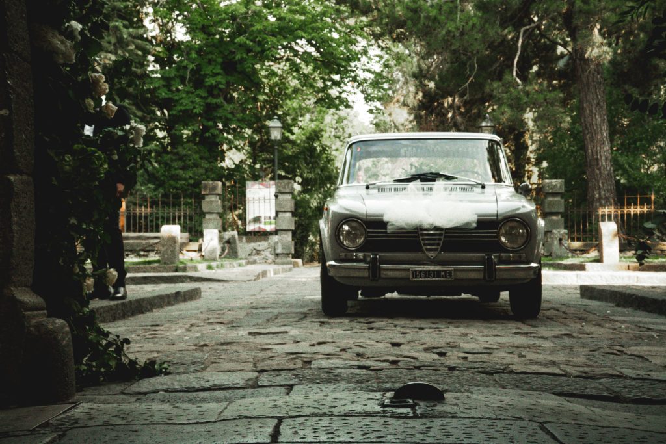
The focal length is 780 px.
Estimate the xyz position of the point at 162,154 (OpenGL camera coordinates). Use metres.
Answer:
(-5.82, 2.32, -26.73)

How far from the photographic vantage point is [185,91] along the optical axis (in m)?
26.5

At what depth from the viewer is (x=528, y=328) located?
252 inches

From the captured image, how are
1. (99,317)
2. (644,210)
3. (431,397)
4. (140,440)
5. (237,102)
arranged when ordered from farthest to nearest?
(237,102) > (644,210) > (99,317) > (431,397) > (140,440)

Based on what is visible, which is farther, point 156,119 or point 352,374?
point 156,119

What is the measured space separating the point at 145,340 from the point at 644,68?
20.8 metres

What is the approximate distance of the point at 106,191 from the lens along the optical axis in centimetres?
424

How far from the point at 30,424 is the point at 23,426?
0.09 ft

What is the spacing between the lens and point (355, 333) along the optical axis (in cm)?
605

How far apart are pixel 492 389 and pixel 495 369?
64 cm

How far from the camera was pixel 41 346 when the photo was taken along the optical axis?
11.5 ft

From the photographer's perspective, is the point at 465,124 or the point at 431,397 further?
the point at 465,124

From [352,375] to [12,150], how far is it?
81.0 inches

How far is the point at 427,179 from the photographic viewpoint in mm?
7730

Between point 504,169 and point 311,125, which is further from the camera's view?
point 311,125

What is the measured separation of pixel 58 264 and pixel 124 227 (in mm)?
19256

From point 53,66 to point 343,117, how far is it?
3121cm

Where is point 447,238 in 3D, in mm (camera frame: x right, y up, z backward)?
(997, -147, -6785)

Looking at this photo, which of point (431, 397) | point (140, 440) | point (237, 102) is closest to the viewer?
point (140, 440)

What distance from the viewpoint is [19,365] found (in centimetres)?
346

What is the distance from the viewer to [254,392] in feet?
12.5

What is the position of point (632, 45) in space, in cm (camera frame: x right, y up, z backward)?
(845, 497, -2203)

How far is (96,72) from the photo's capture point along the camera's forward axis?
14.0 ft
